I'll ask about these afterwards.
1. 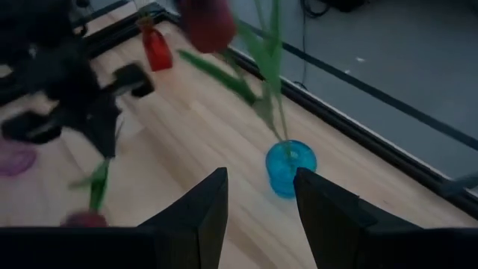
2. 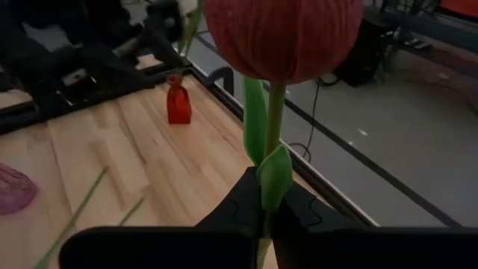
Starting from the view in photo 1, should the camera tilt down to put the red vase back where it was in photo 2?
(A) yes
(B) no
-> (B) no
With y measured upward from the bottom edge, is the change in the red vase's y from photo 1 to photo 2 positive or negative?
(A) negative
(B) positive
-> (A) negative
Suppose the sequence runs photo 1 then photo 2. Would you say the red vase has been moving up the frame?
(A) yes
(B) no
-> (B) no
